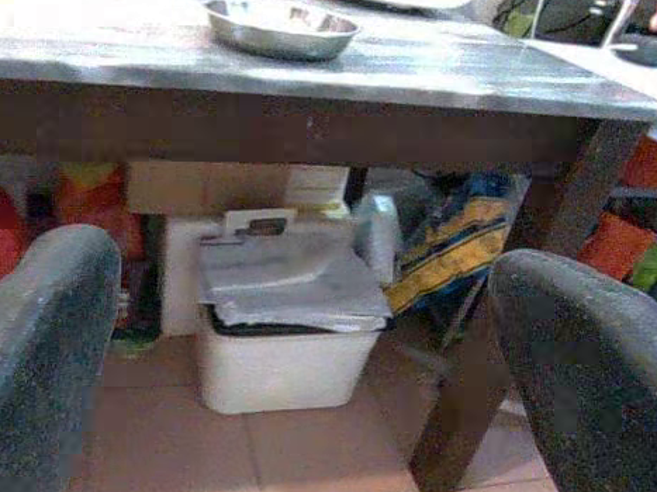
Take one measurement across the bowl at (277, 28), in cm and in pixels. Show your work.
Actual size ≈ 12.9 cm
Opposite edges: (210, 19), (351, 39)
Size in pixels = √((351 - 210)² + (39 - 19)²) = 142 px
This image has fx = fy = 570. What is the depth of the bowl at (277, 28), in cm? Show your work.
Distance = focal length · actual size / size in pixels = 570 · 12.9 / 142 = 51.8 cm
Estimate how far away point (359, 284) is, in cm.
101.3
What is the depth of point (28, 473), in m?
0.07
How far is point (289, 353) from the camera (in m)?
0.98
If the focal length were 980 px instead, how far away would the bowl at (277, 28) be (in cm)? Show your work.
Distance = focal length · actual size / size in pixels = 980 · 12.9 / 142 = 89.0 cm
